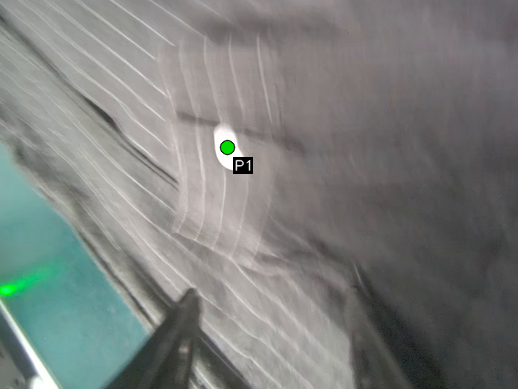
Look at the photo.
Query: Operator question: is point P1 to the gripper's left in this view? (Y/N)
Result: Y.
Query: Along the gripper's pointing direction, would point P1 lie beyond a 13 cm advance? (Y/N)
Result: N.
